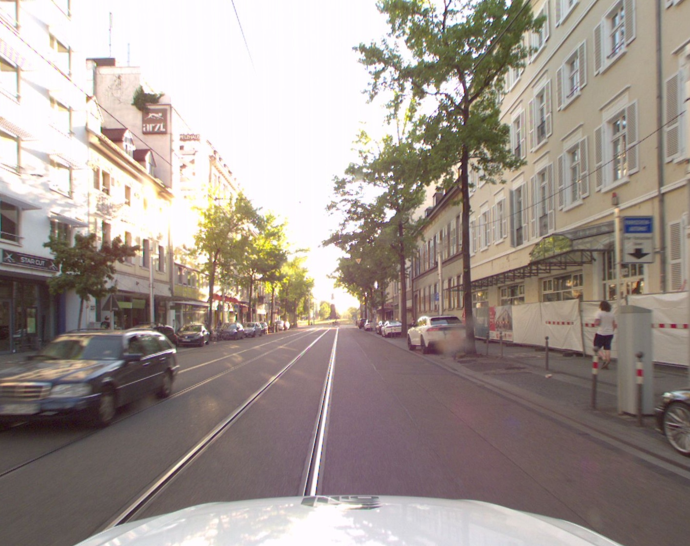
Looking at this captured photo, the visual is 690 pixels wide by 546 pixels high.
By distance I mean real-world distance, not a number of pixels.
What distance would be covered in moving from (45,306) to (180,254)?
1700 centimetres

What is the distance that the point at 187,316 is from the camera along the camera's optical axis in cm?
4310

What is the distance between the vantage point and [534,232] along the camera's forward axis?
22462mm

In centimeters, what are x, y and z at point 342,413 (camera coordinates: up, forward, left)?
(-224, 752, 4)

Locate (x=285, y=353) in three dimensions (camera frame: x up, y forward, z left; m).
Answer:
(-3.62, 21.10, 2.70)

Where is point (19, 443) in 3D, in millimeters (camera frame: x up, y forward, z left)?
(-2185, 5904, 4226)

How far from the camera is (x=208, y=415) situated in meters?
7.42

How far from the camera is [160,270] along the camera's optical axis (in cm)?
3752

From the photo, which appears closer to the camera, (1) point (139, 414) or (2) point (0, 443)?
(2) point (0, 443)

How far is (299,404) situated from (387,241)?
27348mm

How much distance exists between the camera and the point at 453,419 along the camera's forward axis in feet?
23.5

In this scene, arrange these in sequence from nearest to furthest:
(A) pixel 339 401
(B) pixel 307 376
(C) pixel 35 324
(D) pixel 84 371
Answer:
1. (D) pixel 84 371
2. (A) pixel 339 401
3. (B) pixel 307 376
4. (C) pixel 35 324

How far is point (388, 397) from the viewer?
9.04m

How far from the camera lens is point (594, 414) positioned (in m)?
7.54

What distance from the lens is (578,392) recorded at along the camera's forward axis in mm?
9502

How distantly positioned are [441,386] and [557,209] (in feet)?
42.1

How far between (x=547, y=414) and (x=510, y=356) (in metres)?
10.0

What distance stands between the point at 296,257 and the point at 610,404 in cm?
6549

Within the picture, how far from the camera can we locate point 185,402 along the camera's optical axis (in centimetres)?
858

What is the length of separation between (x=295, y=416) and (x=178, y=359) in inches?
157

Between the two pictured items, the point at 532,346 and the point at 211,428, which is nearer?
the point at 211,428

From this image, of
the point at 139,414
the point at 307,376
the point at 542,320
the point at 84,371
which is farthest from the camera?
the point at 542,320

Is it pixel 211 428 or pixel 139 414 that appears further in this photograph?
pixel 139 414
